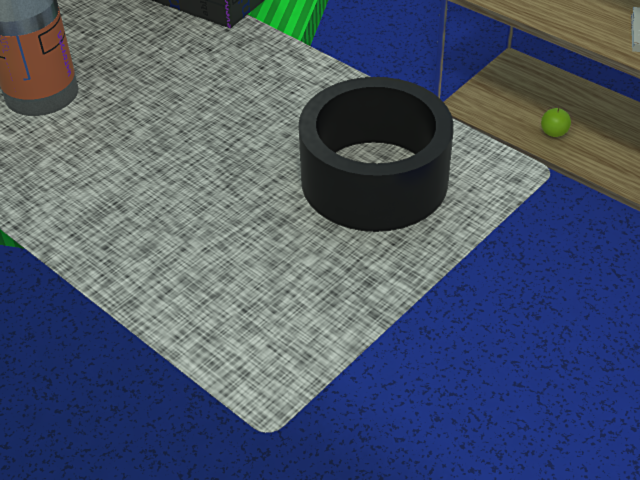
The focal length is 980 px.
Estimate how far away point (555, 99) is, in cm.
219.2
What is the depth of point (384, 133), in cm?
67.2
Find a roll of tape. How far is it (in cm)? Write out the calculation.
Location: (375, 122)
Edge pixels: (300, 154), (450, 154)
Apparent size = 450 - 300 = 150 px
Actual size ≈ 9.3 cm
Depth = focal length * actual size / apparent size = 980 * 9.3 / 150 = 60.8 cm
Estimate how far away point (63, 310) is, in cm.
181.5
